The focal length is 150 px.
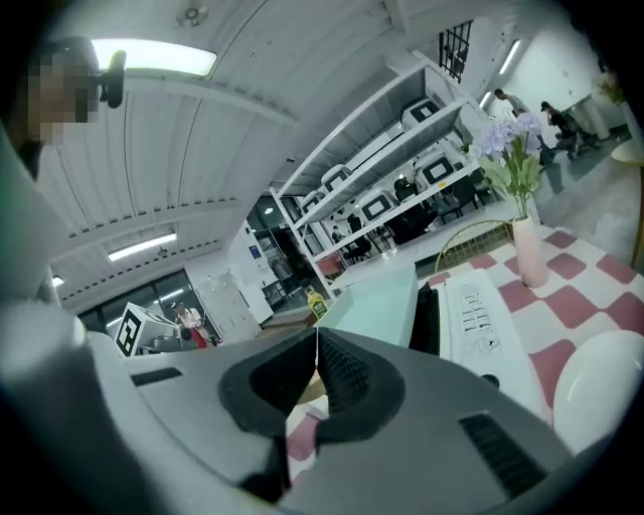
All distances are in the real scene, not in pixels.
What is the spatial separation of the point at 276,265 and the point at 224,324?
8.880ft

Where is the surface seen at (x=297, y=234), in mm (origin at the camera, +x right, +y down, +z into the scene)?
(-255, -221, 1647)

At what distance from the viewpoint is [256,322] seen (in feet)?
11.508

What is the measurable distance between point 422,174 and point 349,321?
49.70 inches

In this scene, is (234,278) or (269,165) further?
(234,278)

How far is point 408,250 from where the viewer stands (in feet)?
4.214

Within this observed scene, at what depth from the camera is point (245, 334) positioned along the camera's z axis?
3.166m

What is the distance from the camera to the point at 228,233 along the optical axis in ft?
12.053

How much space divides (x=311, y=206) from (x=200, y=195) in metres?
2.025

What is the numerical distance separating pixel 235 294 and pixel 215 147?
323.4 centimetres

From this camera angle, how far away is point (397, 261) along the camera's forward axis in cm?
121.7

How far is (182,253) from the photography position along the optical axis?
10.279 feet

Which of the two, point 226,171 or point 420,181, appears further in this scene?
point 226,171

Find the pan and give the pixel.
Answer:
(377, 303)

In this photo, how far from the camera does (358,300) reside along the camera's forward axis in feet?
1.053

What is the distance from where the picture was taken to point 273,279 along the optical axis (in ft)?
15.920

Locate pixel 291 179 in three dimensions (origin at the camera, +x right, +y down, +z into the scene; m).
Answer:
(-0.305, -0.787, 1.479)

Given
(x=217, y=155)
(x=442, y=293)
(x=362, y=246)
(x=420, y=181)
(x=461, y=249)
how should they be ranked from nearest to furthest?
(x=442, y=293), (x=461, y=249), (x=420, y=181), (x=217, y=155), (x=362, y=246)
